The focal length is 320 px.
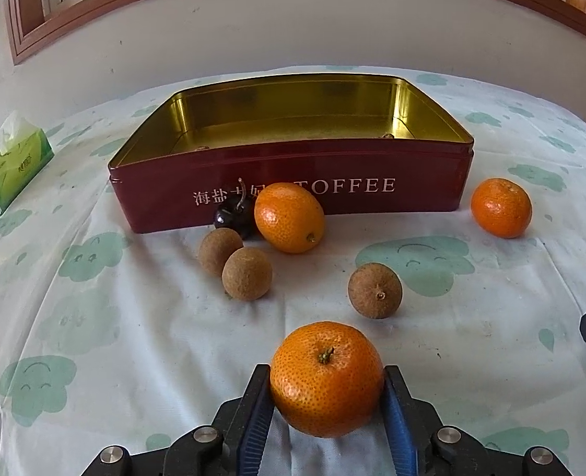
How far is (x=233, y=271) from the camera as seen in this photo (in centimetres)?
14.5

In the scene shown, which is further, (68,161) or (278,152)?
(68,161)

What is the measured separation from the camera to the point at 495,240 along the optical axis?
178 mm

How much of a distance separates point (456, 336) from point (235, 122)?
30.0 centimetres

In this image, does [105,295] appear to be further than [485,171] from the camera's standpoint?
No

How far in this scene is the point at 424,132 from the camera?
0.260 m

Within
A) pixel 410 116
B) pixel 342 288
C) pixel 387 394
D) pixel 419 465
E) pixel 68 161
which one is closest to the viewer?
pixel 419 465

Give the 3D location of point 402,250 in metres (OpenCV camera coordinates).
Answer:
(0.061, 0.006, 0.174)

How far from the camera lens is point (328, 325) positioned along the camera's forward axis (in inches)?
4.28

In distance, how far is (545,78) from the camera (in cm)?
56.0

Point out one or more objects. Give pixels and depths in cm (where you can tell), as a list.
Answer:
- red toffee tin [376,187]: 18.9 cm
- cloud-print tablecloth [63,334]: 14.7 cm
- dark cherry [234,216]: 17.5 cm
- green tissue pack [8,166]

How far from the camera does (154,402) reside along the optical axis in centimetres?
11.7

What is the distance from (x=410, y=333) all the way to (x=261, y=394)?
76mm

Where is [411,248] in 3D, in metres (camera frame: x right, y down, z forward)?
(0.067, 0.005, 0.175)

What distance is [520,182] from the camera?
0.233m

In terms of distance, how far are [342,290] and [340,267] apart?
0.052 ft

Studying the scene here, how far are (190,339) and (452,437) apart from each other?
0.386 ft

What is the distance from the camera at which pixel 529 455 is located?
0.163ft
